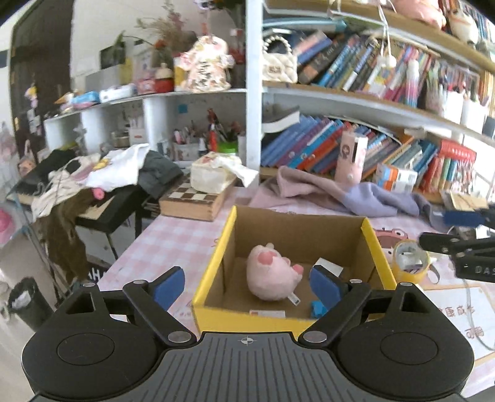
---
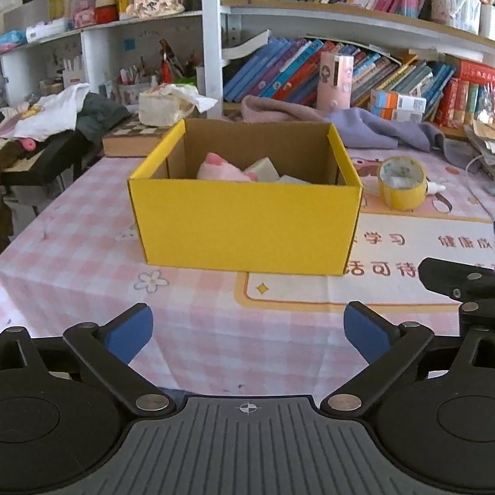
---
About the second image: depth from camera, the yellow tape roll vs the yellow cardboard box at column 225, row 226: farther
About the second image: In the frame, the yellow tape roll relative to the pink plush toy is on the right.
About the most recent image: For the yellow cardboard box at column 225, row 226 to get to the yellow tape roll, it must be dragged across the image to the right.
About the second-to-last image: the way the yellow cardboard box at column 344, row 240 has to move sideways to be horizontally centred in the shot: left.
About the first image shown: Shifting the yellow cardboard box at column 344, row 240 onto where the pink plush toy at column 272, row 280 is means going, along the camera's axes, 13.6 centimeters left, 4.6 centimeters down and 6.7 centimeters back.
